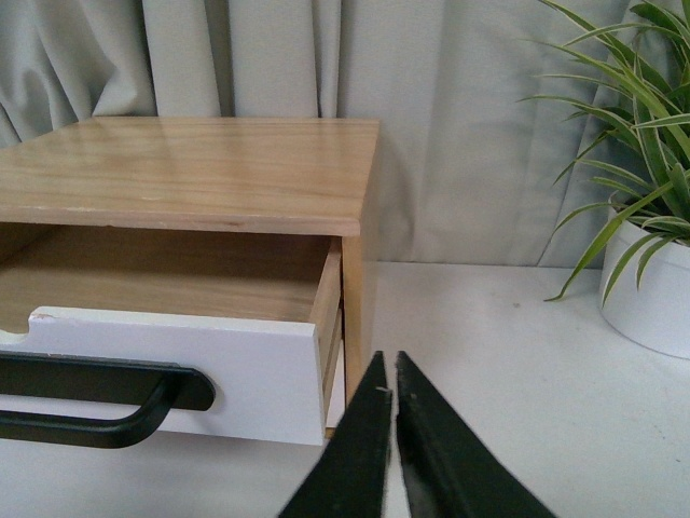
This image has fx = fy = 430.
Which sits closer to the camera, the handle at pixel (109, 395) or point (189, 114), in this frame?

the handle at pixel (109, 395)

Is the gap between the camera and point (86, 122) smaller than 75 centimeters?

yes

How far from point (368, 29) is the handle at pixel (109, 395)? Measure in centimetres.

42.3 centimeters

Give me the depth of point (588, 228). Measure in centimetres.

55.3 centimeters

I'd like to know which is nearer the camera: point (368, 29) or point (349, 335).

point (349, 335)

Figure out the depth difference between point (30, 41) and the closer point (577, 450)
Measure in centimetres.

10.9 centimeters

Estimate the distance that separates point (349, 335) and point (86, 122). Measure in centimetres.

43.6 centimeters

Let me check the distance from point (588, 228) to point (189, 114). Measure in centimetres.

52.3 centimeters

